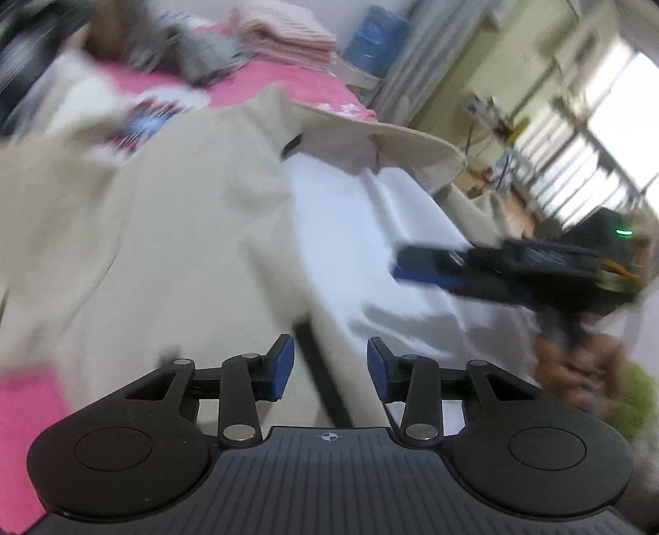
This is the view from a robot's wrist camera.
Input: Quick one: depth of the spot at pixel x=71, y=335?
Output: 0.143m
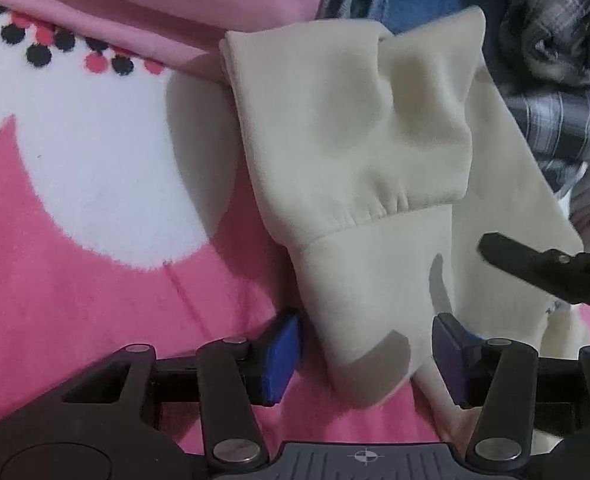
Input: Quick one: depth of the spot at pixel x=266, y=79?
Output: 0.145m
